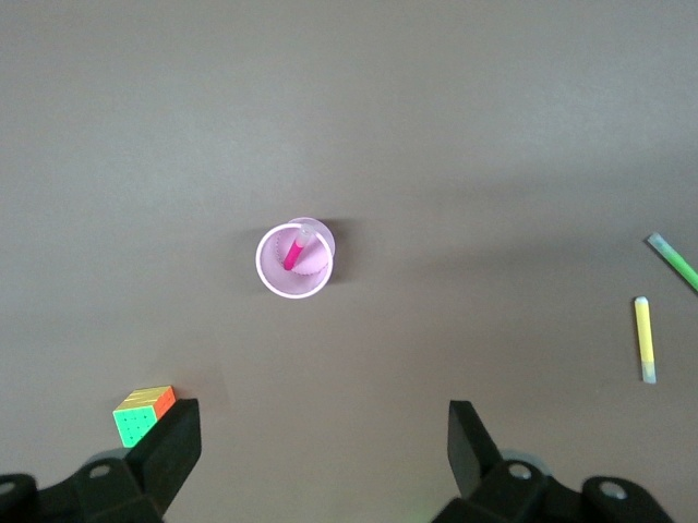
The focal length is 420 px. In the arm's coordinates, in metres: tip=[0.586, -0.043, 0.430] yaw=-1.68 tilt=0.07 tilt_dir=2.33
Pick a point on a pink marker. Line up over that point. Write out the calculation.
Pink marker: at (293, 254)
Spot straight below the gripper: (359, 265)
Offset right in the image ~ -0.079 m
Offset up in the image ~ 0.026 m
Image right, in the arm's axes = (cos(yaw), sin(yaw)) = (cos(-1.68), sin(-1.68)) = (-0.109, -0.994)
Image up, in the arm's axes = (-sin(yaw), cos(yaw)) = (0.994, -0.109)
Move = offset right * image right + offset up * image up = -0.079 * (-0.109, -0.994) + 0.026 * (0.994, -0.109) = (0.034, 0.076) m
Goal = tip + move = (0.586, -0.043) + (0.034, 0.076) = (0.620, 0.033) m
Distance to move = sqrt(0.034**2 + 0.076**2) = 0.083 m
Lined up before moving (within 0.02 m)? 0.083 >= 0.02, so no
